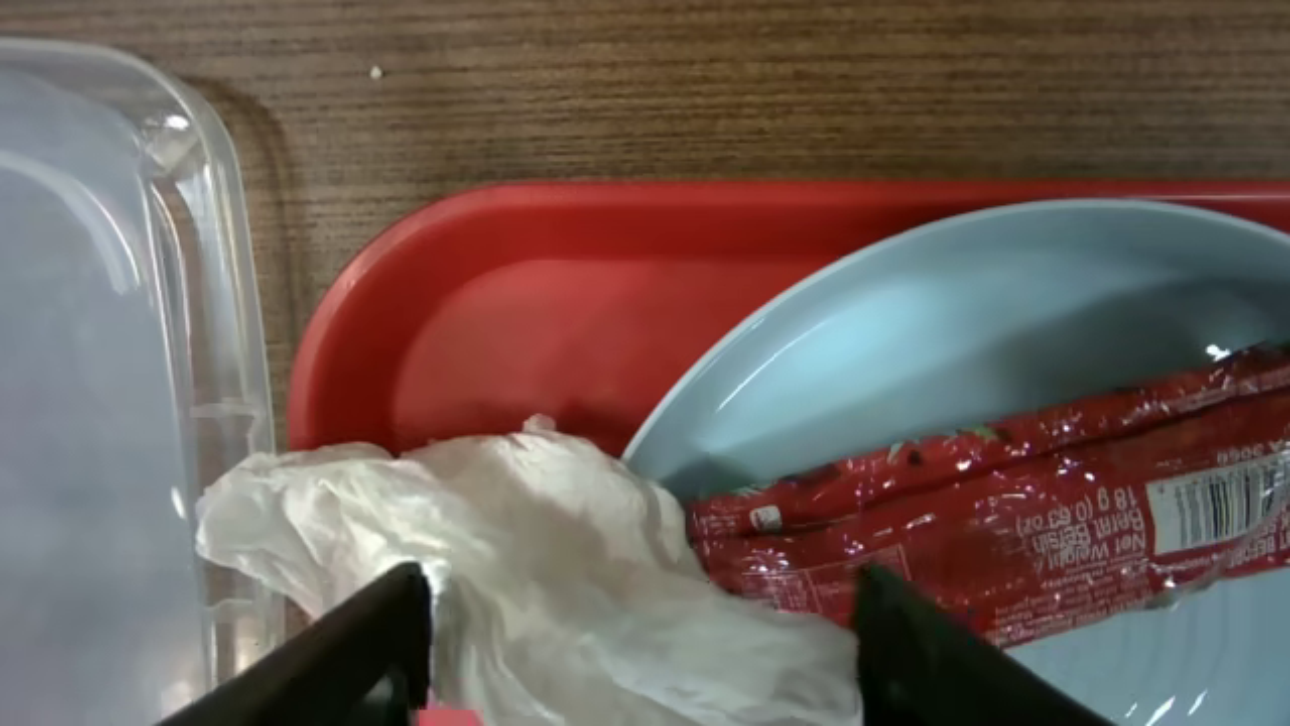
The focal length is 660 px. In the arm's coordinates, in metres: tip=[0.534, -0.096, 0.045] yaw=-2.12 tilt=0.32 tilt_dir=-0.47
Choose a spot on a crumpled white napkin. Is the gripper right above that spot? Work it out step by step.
Crumpled white napkin: at (545, 555)
Going straight down, the gripper lands at: (642, 543)
Offset right in the image ≈ -0.017 m
Offset up in the image ≈ 0.000 m
Image right, in the arm's axes = (cos(yaw), sin(yaw)) = (cos(-2.12), sin(-2.12)) = (-0.522, -0.853)
Image up, in the arm's axes = (-sin(yaw), cos(yaw)) = (0.853, -0.522)
Move = offset right * image right + offset up * image up = -0.017 * (-0.522, -0.853) + 0.000 * (0.853, -0.522) = (0.009, 0.015) m
Goal = tip + move = (0.534, -0.096) + (0.009, 0.015) = (0.543, -0.081) m
Distance to move = sqrt(0.009^2 + 0.015^2) = 0.017 m
Lined up (within 0.02 m)? 0.017 < 0.02, so yes
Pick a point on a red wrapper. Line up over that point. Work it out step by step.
Red wrapper: at (1008, 503)
Going straight down, the gripper lands at: (642, 543)
Offset right in the image ≈ 0.067 m
Offset up in the image ≈ 0.006 m
Image right, in the arm's axes = (cos(yaw), sin(yaw)) = (cos(-2.12), sin(-2.12)) = (-0.522, -0.853)
Image up, in the arm's axes = (-sin(yaw), cos(yaw)) = (0.853, -0.522)
Move = offset right * image right + offset up * image up = 0.067 * (-0.522, -0.853) + 0.006 * (0.853, -0.522) = (-0.030, -0.060) m
Goal = tip + move = (0.534, -0.096) + (-0.030, -0.060) = (0.504, -0.156) m
Distance to move = sqrt((-0.030)^2 + (-0.060)^2) = 0.067 m
Lined up already (within 0.02 m)? 0.067 >= 0.02, so no
